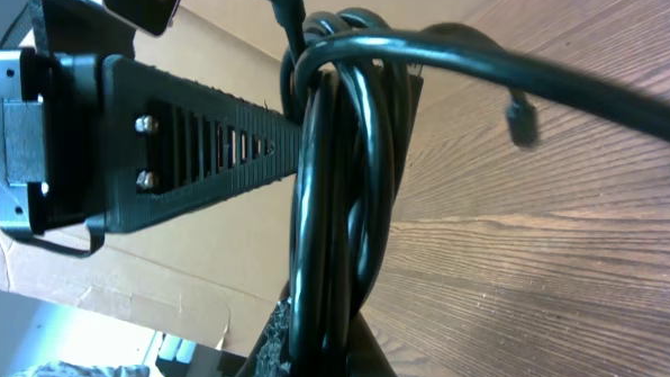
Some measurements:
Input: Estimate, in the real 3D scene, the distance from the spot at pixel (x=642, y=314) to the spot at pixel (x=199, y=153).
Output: Approx. 288 millimetres
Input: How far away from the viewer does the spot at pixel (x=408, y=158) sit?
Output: Approx. 628 millimetres
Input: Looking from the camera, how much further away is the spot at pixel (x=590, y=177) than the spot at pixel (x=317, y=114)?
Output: Approx. 226 millimetres
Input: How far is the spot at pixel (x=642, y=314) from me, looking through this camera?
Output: Approx. 238 millimetres
